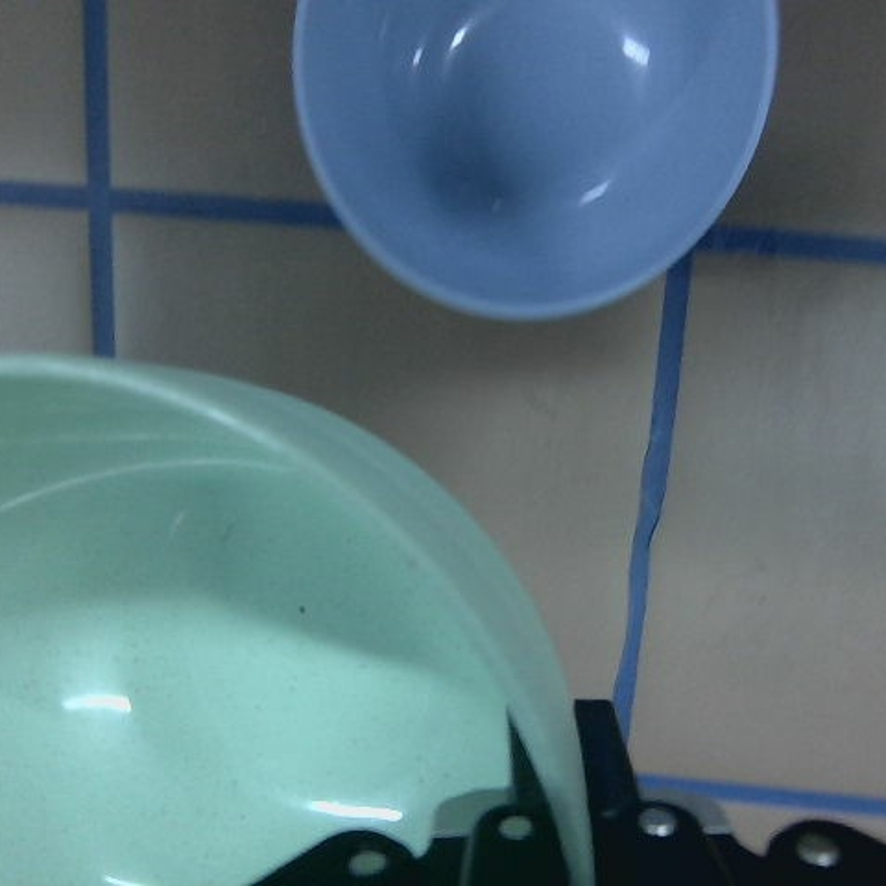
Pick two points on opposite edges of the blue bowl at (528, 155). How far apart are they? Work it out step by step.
Actual size: about 14.0 cm
Edge pixels: (311, 159), (748, 159)
Apparent size = 748 - 311 = 437 px
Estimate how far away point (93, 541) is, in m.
0.176
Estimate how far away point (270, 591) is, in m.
0.180
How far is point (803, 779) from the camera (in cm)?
39.0
